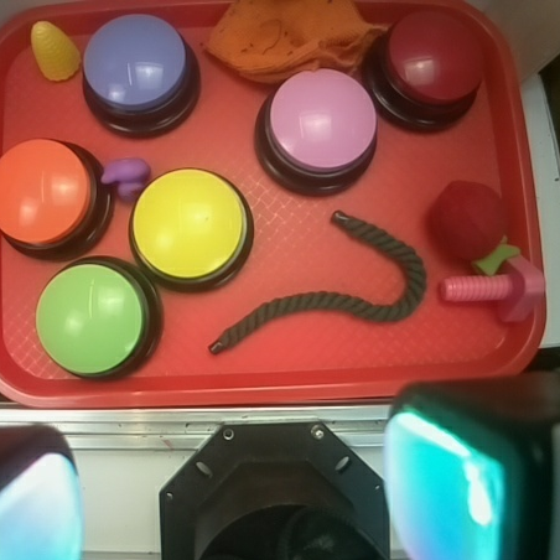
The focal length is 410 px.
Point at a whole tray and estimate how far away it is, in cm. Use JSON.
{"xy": [266, 359], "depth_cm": 30.2}
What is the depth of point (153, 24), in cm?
29.0
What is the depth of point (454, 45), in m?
0.277
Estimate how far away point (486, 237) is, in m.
0.270
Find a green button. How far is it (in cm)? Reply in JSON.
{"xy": [92, 319], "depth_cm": 26.0}
